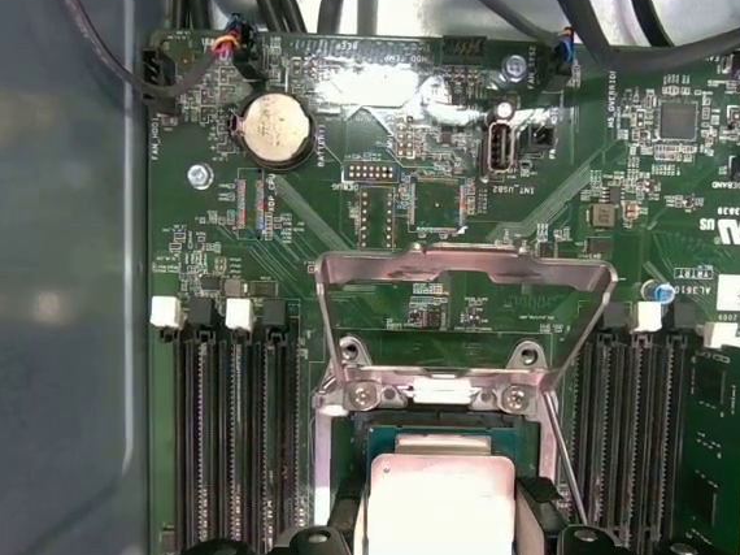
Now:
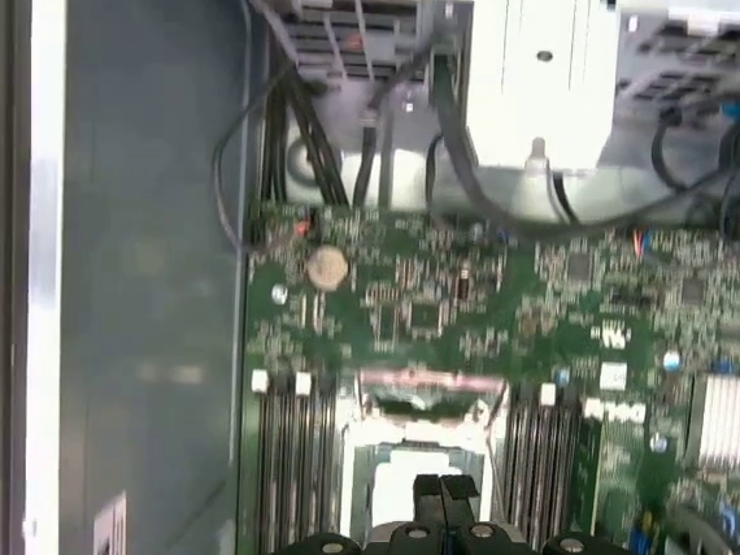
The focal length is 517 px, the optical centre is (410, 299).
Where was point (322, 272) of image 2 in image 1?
[268, 136]
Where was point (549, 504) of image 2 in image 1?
[648, 499]
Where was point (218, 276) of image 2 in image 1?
[76, 119]
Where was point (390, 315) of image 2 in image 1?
[381, 204]
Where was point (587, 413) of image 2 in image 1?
[715, 344]
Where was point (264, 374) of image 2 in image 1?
[172, 301]
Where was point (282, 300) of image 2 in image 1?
[205, 187]
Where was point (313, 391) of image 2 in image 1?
[259, 332]
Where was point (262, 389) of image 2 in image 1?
[170, 323]
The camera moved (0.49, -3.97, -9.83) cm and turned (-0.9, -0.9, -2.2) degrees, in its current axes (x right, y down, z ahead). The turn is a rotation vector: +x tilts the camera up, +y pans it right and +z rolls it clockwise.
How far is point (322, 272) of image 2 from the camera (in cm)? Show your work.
In image 1: (268, 136)
Lens distortion: small
With the camera's turn undone = (268, 136) rotated by (0.9, 0.9, 2.2) degrees = (282, 123)
Disparity in y = 123 - 272 = -149 px
Pixels from centre = 123 - 299 = -176 px
Depth = (focal length × move down - pixels from centre × move ahead) / disparity = (517 × (-3.97) - (-176) × (-9.83)) / (-149) = (-2052.49 - 1730.08) / (-149) = -3782.57 / (-149) = 25.4 cm
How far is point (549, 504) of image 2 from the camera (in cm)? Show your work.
In image 1: (648, 499)
Lens distortion: small
With the camera's turn undone = (648, 499) rotated by (0.9, 0.9, 2.2) degrees = (649, 500)
Disparity in x = 649 - 549 = 100 px
Pixels from centre = 649 - 410 = 239 px
Depth = (focal length × move right - pixels from centre × move ahead) / disparity = (517 × 0.49 - 239 × (-9.83)) / 100 = (253.33 - (-2349.37)) / 100 = 2602.7 / 100 = 26.0 cm
